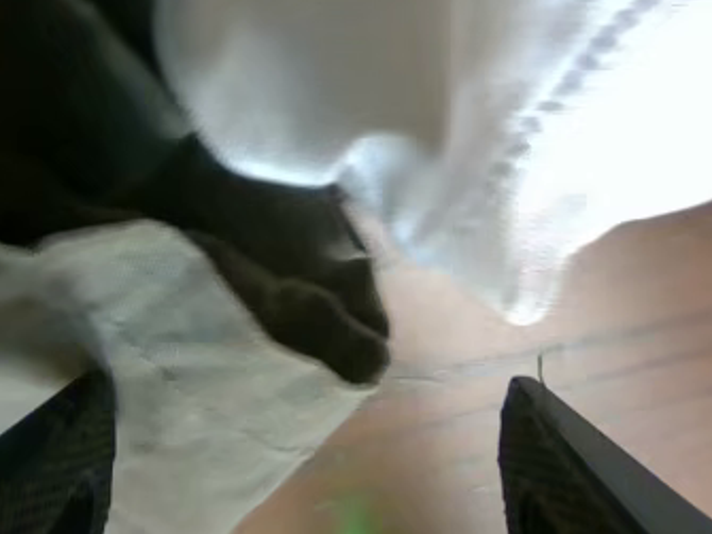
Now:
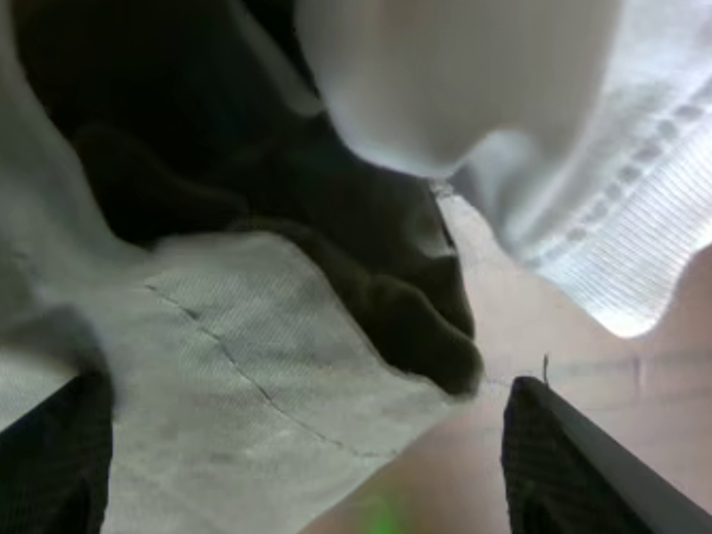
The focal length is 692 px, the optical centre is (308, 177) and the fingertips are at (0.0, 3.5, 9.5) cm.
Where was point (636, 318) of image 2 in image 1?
[528, 307]
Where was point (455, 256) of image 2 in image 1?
[367, 259]
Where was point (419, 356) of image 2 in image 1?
[330, 352]
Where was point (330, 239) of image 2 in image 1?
[235, 247]
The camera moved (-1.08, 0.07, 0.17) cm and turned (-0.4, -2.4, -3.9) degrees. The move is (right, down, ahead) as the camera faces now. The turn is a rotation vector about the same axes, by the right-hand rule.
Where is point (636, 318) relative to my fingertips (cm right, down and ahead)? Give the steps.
Same point in image 1: (528, 307)
Lens distortion: small
With the camera's turn undone = (528, 307) rotated by (0.4, 2.4, 3.9) degrees = (551, 320)
Disparity in x = 551 − 636 = -85 px
Pixels from centre = 551 − 308 = 243 px
Depth = (focal length × move right − pixels from centre × move ahead) ÷ disparity = (692 × (-1.08) − 243 × 0.17) ÷ (-85) = (-747.36 − 41.31) ÷ (-85) = -788.67 ÷ (-85) = 9.3 cm
Right of the camera = (x − centre x) × depth ÷ focal length = (636 − 308) × 9.3 ÷ 692 = 4.4 cm
Down from the camera = (y − centre y) × depth ÷ focal length = (318 − 177) × 9.3 ÷ 692 = 1.9 cm
From the fingertips = (right, down, depth) − fingertips = (4.4, 1.9, 9.3) − (0.0, 3.5, 9.5) = (4.4, -1.6, -0.2) cm
Between the fingers? maybe
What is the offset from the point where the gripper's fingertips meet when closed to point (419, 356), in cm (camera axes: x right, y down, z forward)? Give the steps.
Same point in image 1: (330, 352)
Lens distortion: small
With the camera's turn undone = (330, 352) rotated by (0.4, 2.4, 3.9) degrees = (347, 349)
Disparity in x = 347 − 419 = -72 px
Pixels from centre = 347 − 308 = 39 px
Depth = (focal length × move right − pixels from centre × move ahead) ÷ disparity = (692 × (-1.08) − 39 × 0.17) ÷ (-72) = (-747.36 − 6.63) ÷ (-72) = -753.99 ÷ (-72) = 10.5 cm
Right of the camera = (x − centre x) × depth ÷ focal length = (419 − 308) × 10.5 ÷ 692 = 1.7 cm
Down from the camera = (y − centre y) × depth ÷ focal length = (356 − 177) × 10.5 ÷ 692 = 2.7 cm
From the fingertips = (right, down, depth) − fingertips = (1.7, 2.7, 10.5) − (0.0, 3.5, 9.5) = (1.7, -0.8, 1.0) cm
Between the fingers? maybe
